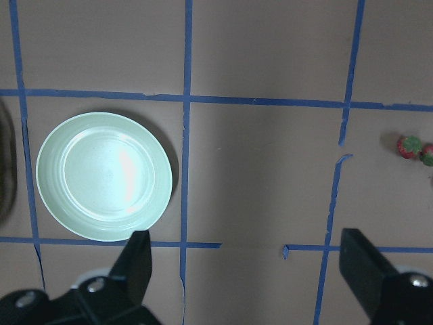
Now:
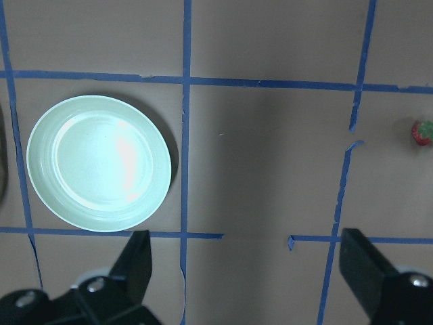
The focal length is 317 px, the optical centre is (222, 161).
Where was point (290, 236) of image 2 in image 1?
[285, 245]
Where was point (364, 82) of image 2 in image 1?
[351, 100]
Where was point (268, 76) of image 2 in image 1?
[263, 94]
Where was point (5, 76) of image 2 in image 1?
[18, 94]
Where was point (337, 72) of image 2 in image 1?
[326, 91]
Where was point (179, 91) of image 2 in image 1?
[180, 108]
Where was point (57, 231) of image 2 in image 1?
[62, 241]
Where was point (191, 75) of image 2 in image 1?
[191, 93]
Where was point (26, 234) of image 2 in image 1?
[32, 244]
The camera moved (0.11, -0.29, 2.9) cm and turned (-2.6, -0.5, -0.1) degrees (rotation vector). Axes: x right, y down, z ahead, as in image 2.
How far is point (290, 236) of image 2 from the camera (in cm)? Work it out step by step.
Match in image 1: (285, 245)
Lens distortion: small
With the camera's turn undone = (285, 245) rotated by (2.6, 0.5, 0.1) degrees = (287, 230)
Disparity in y = 230 - 236 = -6 px, too small to triangulate
Depth: about 50.2 cm
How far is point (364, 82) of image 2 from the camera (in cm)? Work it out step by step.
Match in image 1: (351, 100)
Lens distortion: small
With the camera's turn undone = (351, 100) rotated by (2.6, 0.5, 0.1) degrees = (356, 85)
Disparity in x = 356 - 364 = -8 px, too small to triangulate
Depth: about 43.6 cm
